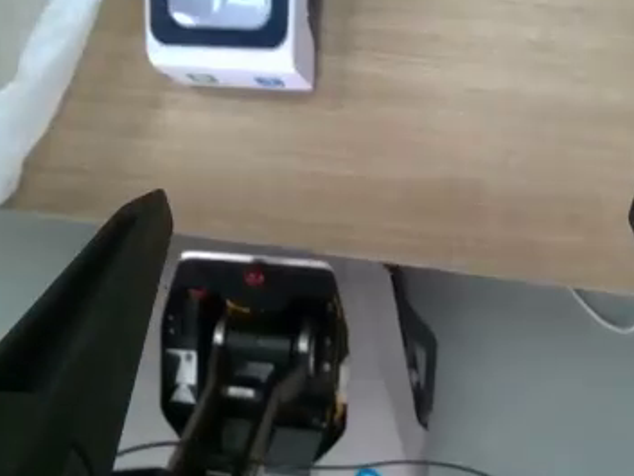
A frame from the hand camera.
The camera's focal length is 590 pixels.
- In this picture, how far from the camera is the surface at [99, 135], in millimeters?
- Approx. 421 millimeters.
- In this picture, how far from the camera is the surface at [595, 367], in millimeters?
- Approx. 1096 millimeters.
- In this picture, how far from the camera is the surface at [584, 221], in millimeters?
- Approx. 358 millimeters.
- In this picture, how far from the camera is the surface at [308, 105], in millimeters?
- Approx. 388 millimeters.
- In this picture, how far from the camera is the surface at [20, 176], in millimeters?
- Approx. 436 millimeters.
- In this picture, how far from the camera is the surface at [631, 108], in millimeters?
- Approx. 347 millimeters.
